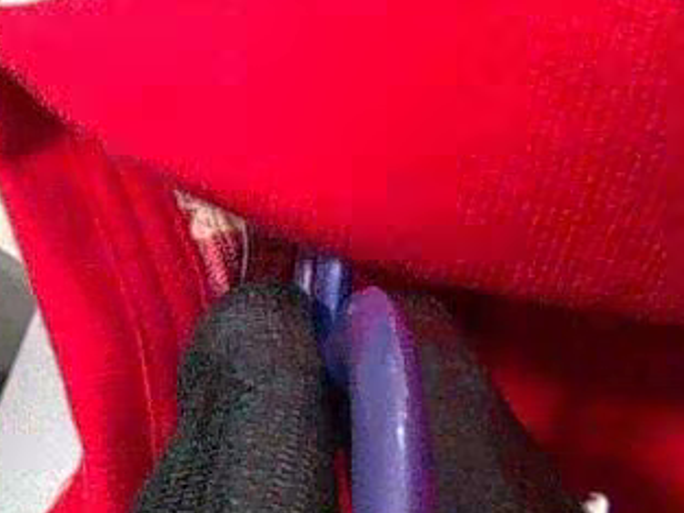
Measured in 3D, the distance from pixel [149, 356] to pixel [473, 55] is 2.4 in.
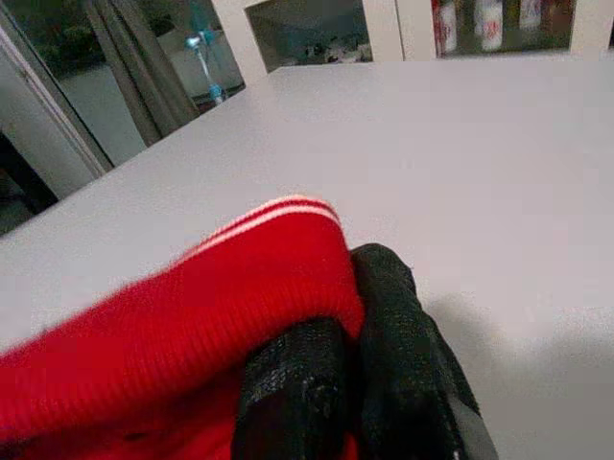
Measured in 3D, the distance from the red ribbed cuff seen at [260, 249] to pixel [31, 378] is 1.6 in.
